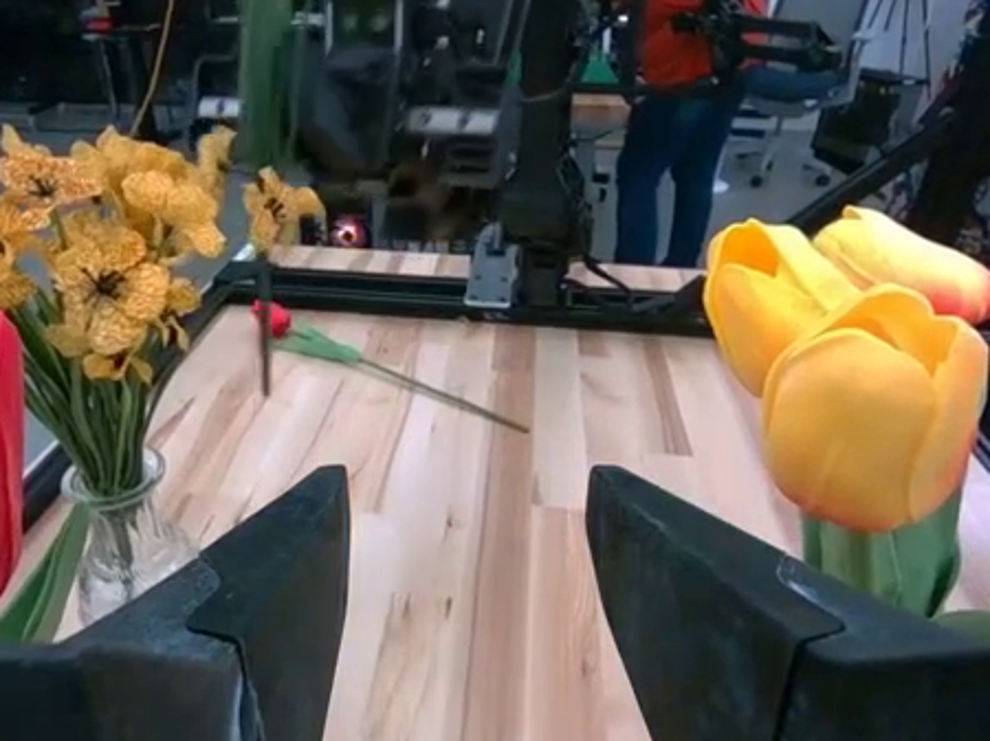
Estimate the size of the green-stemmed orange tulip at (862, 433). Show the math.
Real size ≈ 3.9 cm
Edges: (833, 521), (910, 292)
Size in the image = √((910 - 833)² + (521 - 292)²) = 242 px
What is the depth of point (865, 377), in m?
0.10
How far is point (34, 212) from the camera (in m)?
0.21
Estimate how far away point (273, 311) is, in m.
0.78
